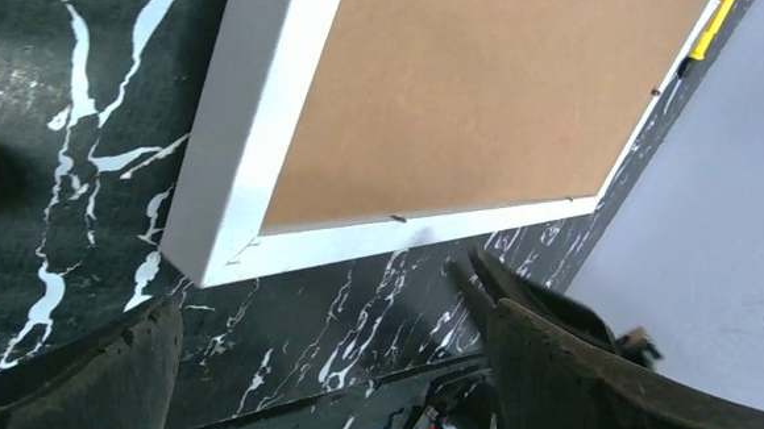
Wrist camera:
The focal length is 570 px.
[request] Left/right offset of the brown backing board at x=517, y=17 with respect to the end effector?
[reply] From here, 0.079 m to the right.
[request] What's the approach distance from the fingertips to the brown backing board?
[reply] Around 0.148 m to go.
